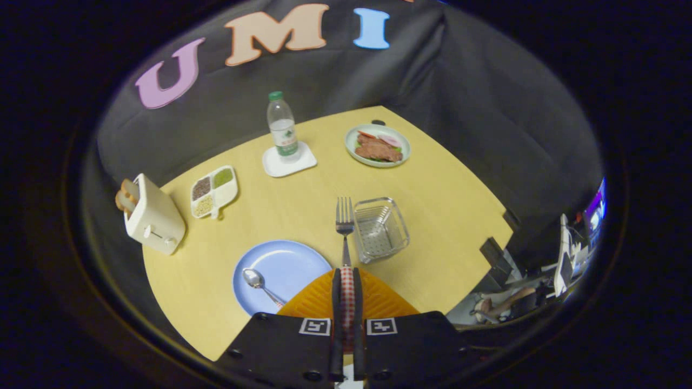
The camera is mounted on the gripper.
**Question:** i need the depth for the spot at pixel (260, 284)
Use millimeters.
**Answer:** Roughly 274 millimetres

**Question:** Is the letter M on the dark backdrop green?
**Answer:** No, the letter M is orange or peach-coloured.

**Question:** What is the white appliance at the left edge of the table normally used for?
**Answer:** Toasting bread

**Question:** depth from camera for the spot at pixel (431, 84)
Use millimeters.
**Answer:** Roughly 629 millimetres

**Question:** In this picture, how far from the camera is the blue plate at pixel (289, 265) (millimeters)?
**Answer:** Roughly 308 millimetres

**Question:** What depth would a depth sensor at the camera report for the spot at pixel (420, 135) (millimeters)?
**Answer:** Roughly 631 millimetres

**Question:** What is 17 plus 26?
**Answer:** 43

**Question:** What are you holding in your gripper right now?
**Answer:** A fork with a red-and-white checkered handle

